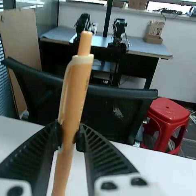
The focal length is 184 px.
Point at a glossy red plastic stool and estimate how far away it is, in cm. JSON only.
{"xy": [166, 118], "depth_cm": 127.2}
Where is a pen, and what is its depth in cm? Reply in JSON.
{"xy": [76, 81], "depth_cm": 11.3}
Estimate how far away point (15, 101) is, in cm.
126.5
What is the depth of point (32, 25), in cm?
132.6
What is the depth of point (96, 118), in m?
0.63
